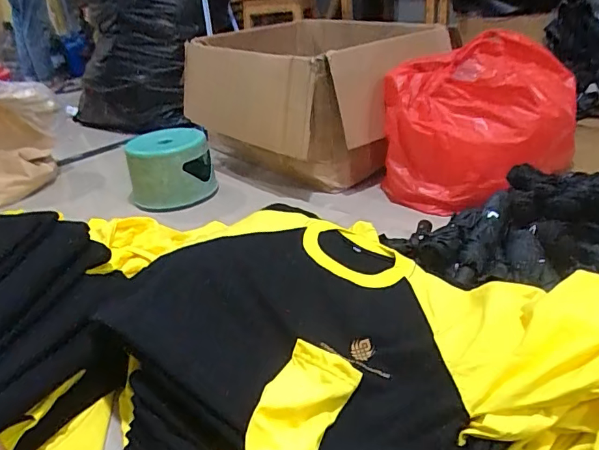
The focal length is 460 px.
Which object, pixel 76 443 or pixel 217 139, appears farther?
pixel 217 139

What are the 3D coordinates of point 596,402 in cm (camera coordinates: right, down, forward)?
(27.8, 16.6, 43.5)

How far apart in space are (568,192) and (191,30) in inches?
54.75

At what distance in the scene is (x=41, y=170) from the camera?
1.42m

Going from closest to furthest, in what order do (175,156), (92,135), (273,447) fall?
(273,447) < (175,156) < (92,135)

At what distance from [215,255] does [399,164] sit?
651 millimetres

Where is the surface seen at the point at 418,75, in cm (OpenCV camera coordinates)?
(28.6, -35.6, 111.3)

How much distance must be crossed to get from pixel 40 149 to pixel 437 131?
1.22 meters

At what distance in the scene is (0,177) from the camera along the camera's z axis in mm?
1407

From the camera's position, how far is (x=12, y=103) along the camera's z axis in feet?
4.67

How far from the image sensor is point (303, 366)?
1.979 feet

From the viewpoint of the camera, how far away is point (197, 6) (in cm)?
166.2

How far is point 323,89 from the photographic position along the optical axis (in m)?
1.10

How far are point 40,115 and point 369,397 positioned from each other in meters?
1.36

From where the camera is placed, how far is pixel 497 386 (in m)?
0.46

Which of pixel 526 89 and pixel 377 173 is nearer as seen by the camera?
pixel 526 89

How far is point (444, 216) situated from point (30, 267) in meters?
0.90

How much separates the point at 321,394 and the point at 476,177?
0.72 m

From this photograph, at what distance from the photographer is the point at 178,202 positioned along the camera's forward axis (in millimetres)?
1284

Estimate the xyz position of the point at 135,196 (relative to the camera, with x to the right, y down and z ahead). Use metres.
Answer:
(-0.456, -0.079, 1.295)

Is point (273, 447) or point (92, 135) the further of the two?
point (92, 135)

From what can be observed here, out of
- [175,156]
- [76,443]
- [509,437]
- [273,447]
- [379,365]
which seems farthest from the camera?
[175,156]

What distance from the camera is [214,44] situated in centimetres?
137.4
